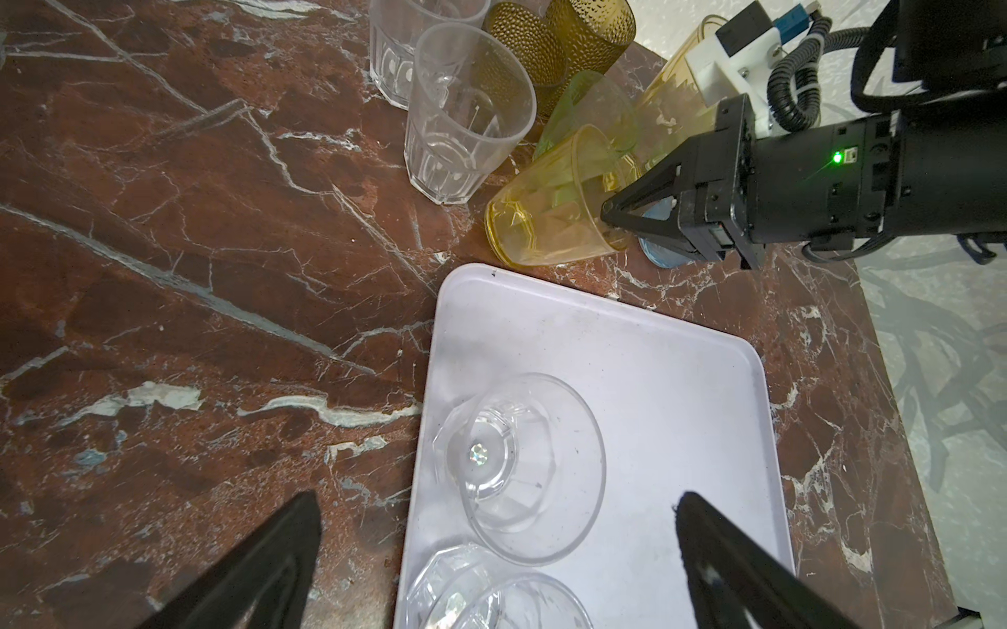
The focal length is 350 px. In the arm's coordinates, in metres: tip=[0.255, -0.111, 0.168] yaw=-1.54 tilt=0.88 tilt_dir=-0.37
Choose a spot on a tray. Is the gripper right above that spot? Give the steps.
Tray: at (669, 381)
Spot straight below the gripper: (393, 472)
Offset right in the image ≈ 0.260 m
Offset up in the image ≈ 0.070 m
Image right, in the arm's axes = (cos(yaw), sin(yaw)) = (cos(-1.54), sin(-1.54)) = (0.031, -1.000)
Image up, in the arm's axes = (-sin(yaw), cos(yaw)) = (1.000, 0.031)
Move = offset right · image right + offset up · image up = 0.260 · (0.031, -1.000) + 0.070 · (1.000, 0.031) = (0.078, -0.258) m
New position = tip + move = (0.255, -0.111) + (0.078, -0.258) = (0.333, -0.369) m
Distance to move = √(0.078² + (-0.258)²) = 0.270 m
Lined up (within 0.02 m)? 0.270 ≥ 0.02, so no
